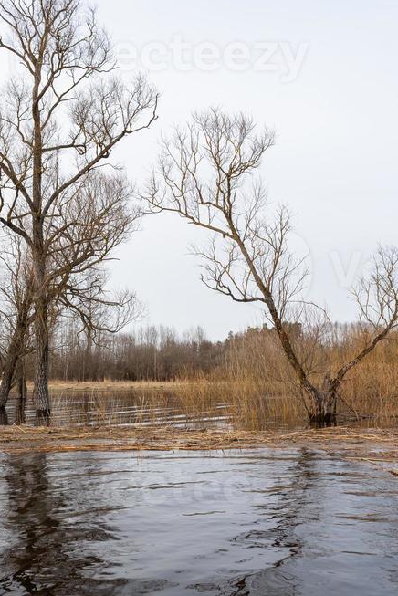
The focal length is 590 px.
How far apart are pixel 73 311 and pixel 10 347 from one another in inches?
135

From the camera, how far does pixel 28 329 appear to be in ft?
67.6

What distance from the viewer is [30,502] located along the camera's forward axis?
5.52 meters

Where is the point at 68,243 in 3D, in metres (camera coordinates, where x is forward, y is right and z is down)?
(18.89, -4.19, -1.75)

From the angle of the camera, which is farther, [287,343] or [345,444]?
[287,343]

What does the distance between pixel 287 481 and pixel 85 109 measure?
588 inches

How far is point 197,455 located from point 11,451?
112 inches

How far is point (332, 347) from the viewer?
1552 cm

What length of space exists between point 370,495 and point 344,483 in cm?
63

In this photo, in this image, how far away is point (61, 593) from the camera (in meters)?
3.28

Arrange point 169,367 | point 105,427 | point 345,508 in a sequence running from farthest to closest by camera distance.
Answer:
1. point 169,367
2. point 105,427
3. point 345,508

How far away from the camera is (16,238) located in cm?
2280

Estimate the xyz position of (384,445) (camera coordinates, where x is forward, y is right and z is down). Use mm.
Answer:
(9324, 2886, 2296)

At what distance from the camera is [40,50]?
18.1m

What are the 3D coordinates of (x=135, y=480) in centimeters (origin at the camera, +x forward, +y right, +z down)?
(672, -71, 205)

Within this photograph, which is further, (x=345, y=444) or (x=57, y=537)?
(x=345, y=444)

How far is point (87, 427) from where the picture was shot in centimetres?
1160

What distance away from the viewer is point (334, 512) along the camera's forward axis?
5.12 meters

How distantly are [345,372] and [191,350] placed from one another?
4055 cm

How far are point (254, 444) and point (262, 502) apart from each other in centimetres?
410

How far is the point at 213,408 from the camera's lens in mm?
16741

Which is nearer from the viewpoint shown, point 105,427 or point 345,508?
point 345,508

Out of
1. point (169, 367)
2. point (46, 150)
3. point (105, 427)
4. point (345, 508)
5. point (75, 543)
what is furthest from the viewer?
point (169, 367)
